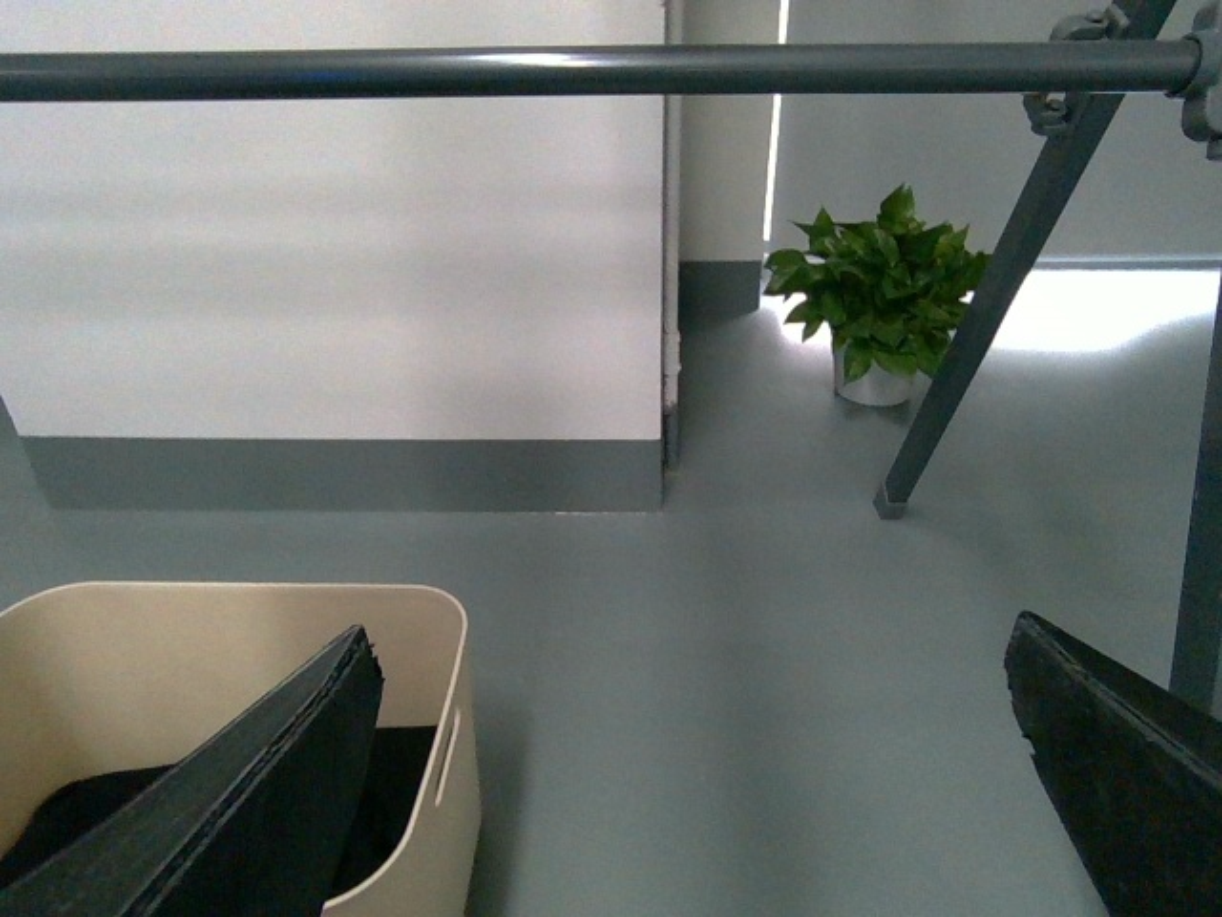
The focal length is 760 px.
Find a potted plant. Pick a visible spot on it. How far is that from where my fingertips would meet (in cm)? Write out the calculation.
Where the fingertips would meet: pixel (672, 639), depth ≈ 10.0 cm
Potted plant: pixel (888, 281), depth ≈ 127.0 cm
Ahead = object depth - fingertip depth = 127.0 - 10.0 = 117.0 cm
Right of the fingertips ≈ 45.5 cm
Down from the fingertips ≈ -33.5 cm
Straight-line distance = sqrt(ahead^2 + right^2 + down^2) = sqrt(117.0^2 + 45.5^2 + (-33.5)^2) = 129.9 cm
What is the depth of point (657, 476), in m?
1.081
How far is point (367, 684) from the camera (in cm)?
9.4
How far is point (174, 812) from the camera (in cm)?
6.6
